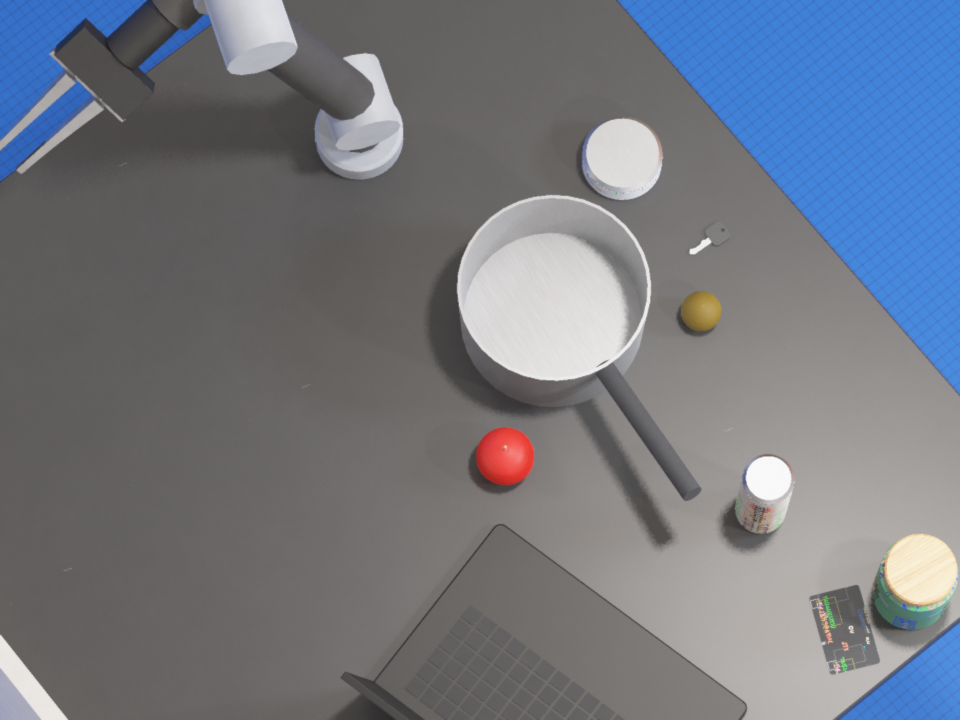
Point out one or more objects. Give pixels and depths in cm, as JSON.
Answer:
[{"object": "can", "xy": [764, 493], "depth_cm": 442.1}, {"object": "jar", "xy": [915, 581], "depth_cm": 441.9}]

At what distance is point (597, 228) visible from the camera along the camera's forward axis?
180.37 inches

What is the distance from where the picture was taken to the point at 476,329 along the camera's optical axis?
460.4cm

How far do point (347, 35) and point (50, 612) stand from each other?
2.314 feet

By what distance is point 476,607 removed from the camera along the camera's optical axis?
4513mm

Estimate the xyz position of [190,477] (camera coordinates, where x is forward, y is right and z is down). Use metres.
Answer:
(4.563, -0.303, 0.123)

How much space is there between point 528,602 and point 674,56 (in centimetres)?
134.6

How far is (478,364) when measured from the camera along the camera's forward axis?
179.86 inches

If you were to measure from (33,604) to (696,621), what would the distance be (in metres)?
0.689

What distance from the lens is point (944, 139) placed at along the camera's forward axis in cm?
564.7

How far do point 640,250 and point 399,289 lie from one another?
0.907ft

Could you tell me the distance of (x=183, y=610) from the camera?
4.524m

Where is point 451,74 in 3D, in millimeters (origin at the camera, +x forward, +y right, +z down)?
(4687, -31, -307)

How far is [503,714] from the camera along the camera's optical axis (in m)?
4.481

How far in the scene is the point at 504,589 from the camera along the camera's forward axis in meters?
4.519
